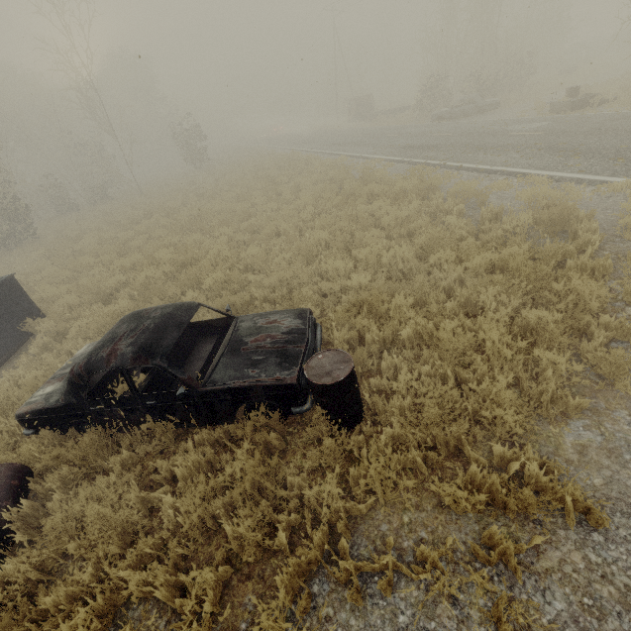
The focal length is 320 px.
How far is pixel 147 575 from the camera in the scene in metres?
2.89

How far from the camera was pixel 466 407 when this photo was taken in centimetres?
365

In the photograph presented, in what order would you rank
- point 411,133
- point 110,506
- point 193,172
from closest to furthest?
point 110,506 → point 411,133 → point 193,172

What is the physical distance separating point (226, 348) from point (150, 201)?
2096 centimetres

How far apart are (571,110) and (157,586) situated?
21.7 metres

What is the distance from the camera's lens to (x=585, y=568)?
246 cm

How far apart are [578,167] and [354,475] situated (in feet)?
32.9

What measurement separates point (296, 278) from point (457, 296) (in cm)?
321

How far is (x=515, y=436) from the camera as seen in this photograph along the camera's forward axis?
3.22 meters

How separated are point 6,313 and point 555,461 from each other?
36.8 ft

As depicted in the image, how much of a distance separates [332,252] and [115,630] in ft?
22.9

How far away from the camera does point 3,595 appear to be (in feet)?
9.85

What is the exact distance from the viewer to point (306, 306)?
5.40m

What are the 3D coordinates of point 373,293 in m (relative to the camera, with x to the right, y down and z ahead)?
(0.94, -0.35, 5.10)

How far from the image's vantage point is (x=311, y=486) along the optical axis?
3.46 metres

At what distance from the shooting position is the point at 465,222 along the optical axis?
721 cm

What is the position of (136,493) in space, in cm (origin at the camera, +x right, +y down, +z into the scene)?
(-199, 198, 352)

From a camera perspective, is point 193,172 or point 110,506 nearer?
point 110,506

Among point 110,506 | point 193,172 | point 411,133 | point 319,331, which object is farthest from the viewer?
point 193,172

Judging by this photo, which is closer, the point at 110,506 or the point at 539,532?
the point at 539,532

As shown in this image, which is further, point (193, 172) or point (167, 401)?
point (193, 172)

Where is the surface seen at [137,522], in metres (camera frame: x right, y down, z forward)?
(-1.92, 2.23, 3.41)
